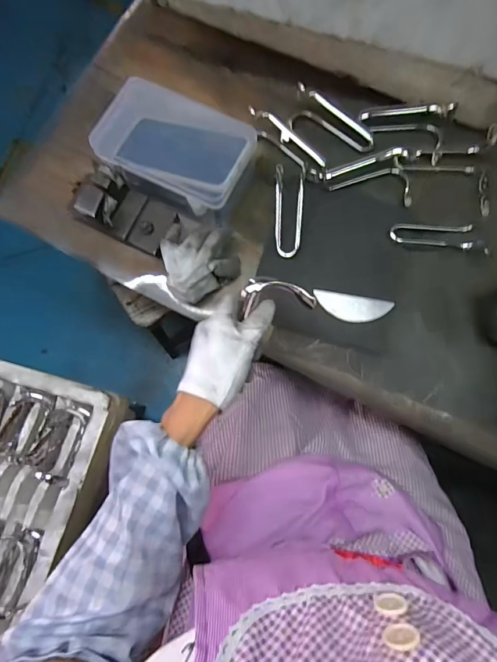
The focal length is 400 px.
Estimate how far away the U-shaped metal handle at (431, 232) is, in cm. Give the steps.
Edges: (389, 237), (471, 239)
True size ~ 10.8 cm
Size in the image = sqrt((471 - 389)**2 + (239 - 237)**2) = 82 px
Distance = focal length * true size / size in the image = 400 * 10.8 / 82 = 52.7 cm
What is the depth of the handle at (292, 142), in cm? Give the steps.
Edges: (249, 105), (324, 173)
True size ~ 13.5 cm
Size in the image = sqrt((324 - 249)**2 + (173 - 105)**2) = 101 px
Distance = focal length * true size / size in the image = 400 * 13.5 / 101 = 53.5 cm
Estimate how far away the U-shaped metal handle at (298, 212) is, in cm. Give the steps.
Edges: (283, 166), (282, 258)
True size ~ 11.4 cm
Size in the image = sqrt((283 - 282)**2 + (258 - 166)**2) = 92 px
Distance = focal length * true size / size in the image = 400 * 11.4 / 92 = 49.6 cm
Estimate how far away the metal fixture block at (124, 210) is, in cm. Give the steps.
Edges: (78, 182), (167, 232)
True size ~ 12.5 cm
Size in the image = sqrt((167 - 78)**2 + (232 - 182)**2) = 102 px
Distance = focal length * true size / size in the image = 400 * 12.5 / 102 = 49.0 cm
